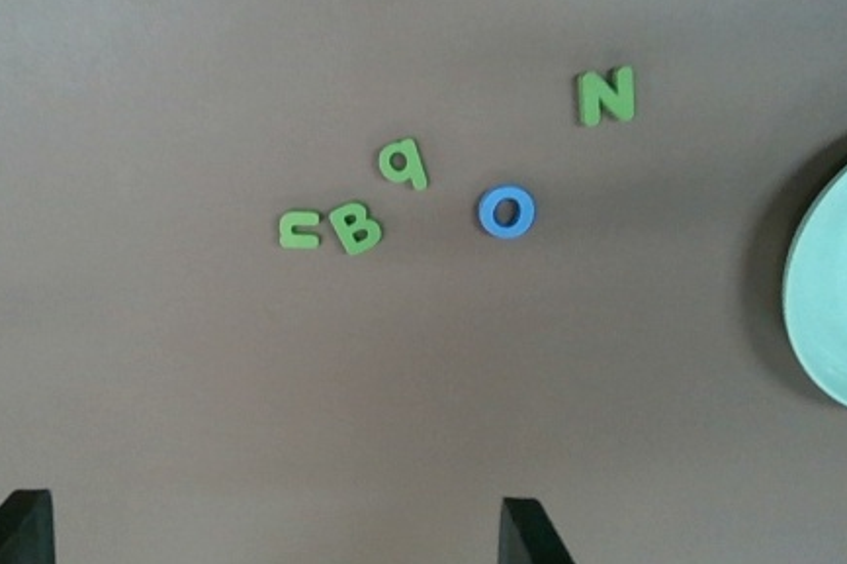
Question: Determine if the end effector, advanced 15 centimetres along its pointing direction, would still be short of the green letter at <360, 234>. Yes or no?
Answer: Yes

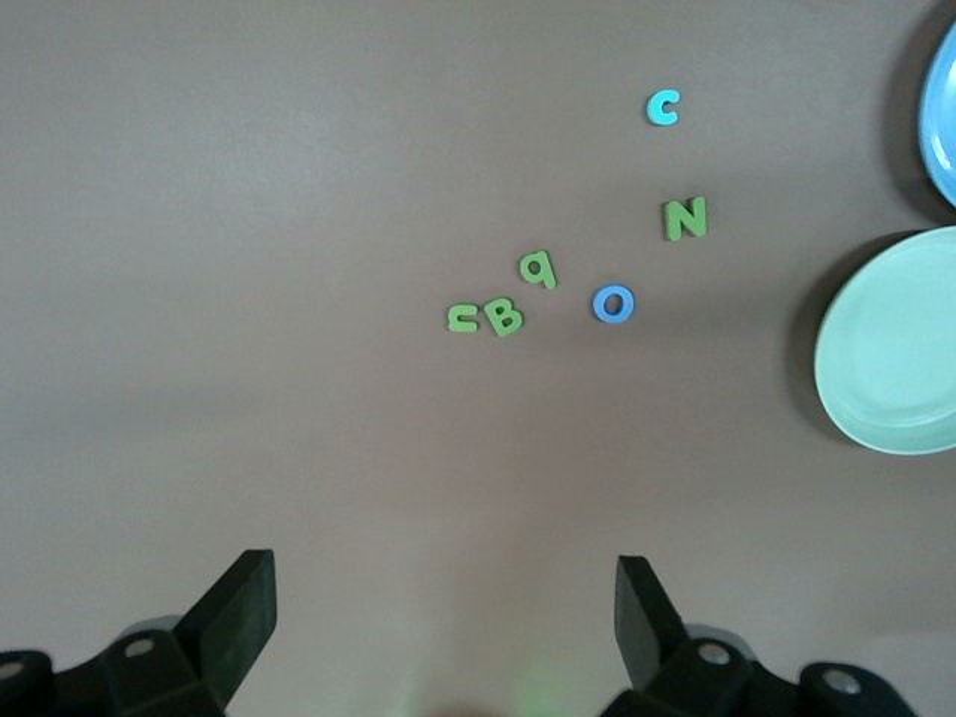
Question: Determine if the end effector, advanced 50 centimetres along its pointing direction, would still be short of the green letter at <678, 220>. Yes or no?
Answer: No

